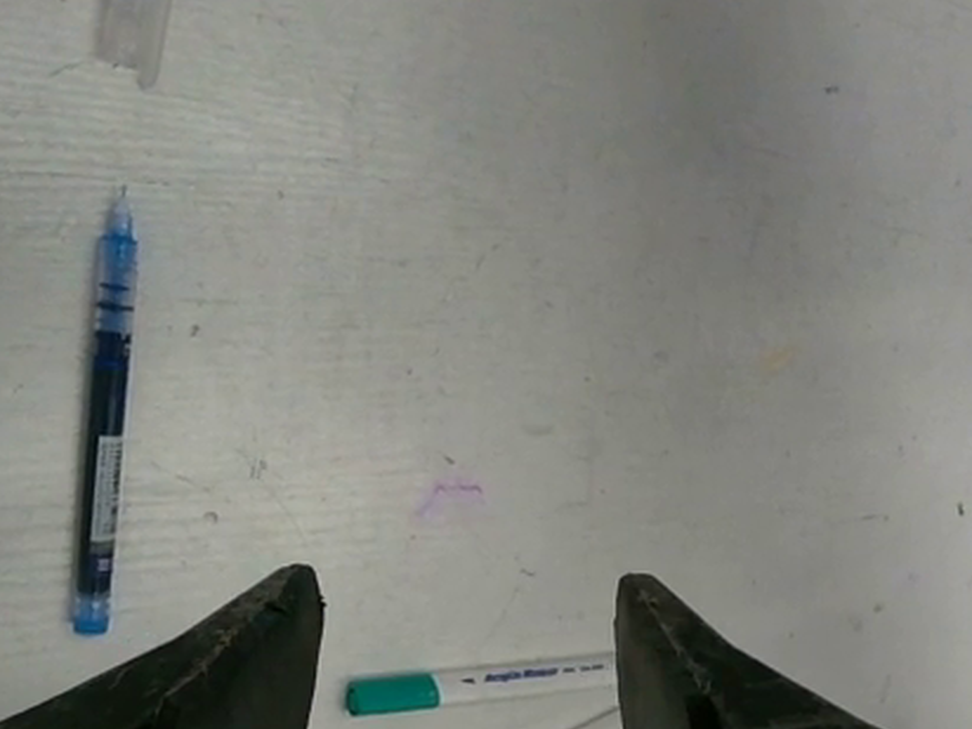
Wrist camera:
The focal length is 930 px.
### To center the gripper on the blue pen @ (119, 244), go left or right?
Left

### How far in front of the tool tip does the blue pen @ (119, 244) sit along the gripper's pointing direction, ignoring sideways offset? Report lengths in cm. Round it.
Approximately 12 centimeters

